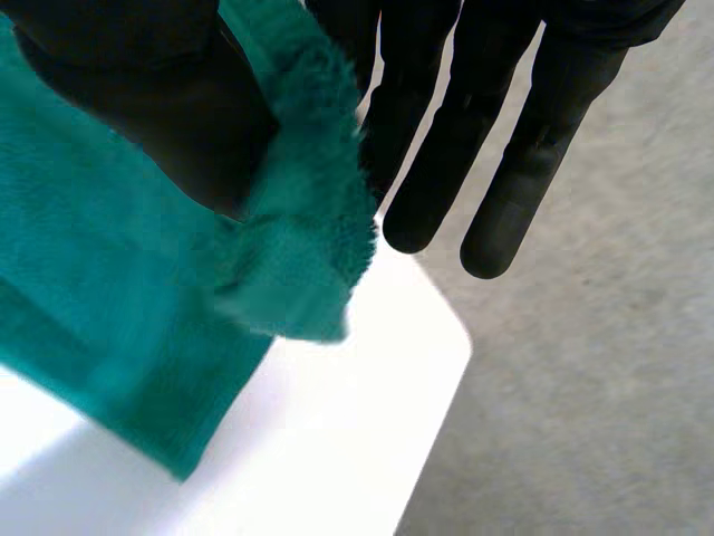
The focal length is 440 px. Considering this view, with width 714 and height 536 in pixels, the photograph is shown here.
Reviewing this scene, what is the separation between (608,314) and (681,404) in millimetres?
176

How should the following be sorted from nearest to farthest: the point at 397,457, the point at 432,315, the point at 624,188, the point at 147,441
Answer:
the point at 147,441, the point at 397,457, the point at 624,188, the point at 432,315

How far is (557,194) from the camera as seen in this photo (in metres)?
0.637

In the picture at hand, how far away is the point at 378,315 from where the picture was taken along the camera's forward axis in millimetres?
607

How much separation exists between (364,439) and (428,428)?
12.2 centimetres

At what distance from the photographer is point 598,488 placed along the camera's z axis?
771mm

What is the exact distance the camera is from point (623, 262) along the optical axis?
0.628 m

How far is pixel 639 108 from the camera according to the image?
1.832 feet

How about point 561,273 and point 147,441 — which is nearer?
point 147,441

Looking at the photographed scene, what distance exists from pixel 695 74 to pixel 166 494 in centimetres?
71.0

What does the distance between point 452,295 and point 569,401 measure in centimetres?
26.4

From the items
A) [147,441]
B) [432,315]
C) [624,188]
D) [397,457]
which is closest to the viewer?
[147,441]

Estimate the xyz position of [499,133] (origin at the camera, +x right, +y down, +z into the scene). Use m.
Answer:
(0.215, -0.192, 0.644)

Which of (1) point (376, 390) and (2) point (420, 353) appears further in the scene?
(2) point (420, 353)

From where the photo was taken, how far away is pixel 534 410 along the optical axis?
2.534 ft

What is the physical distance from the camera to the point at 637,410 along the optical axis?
69.1cm

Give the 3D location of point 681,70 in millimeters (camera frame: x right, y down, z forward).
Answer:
(398, -234, 528)

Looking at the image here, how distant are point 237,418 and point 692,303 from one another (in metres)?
0.621

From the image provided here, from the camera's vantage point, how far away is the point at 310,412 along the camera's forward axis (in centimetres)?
44.3

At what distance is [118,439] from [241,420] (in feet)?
0.327

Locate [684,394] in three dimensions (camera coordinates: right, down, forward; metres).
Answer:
(0.496, 0.195, 0.652)

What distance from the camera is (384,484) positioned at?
18.34 inches

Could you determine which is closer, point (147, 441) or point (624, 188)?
point (147, 441)
